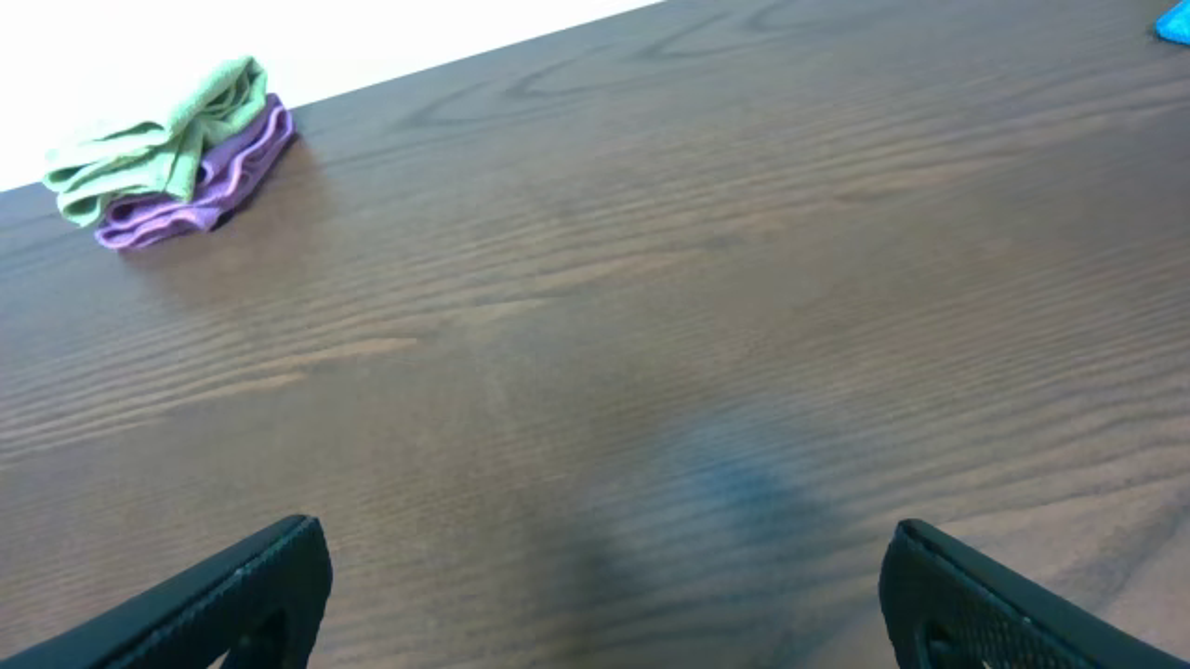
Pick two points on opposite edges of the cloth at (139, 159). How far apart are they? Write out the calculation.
Real span ≈ 16.7 cm
Edge pixels: (60, 207), (267, 83)
Apparent span = sqrt((267 - 60)^2 + (207 - 83)^2) = 241 px
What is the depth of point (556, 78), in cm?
49.6
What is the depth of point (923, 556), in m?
0.084
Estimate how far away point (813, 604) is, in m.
0.199
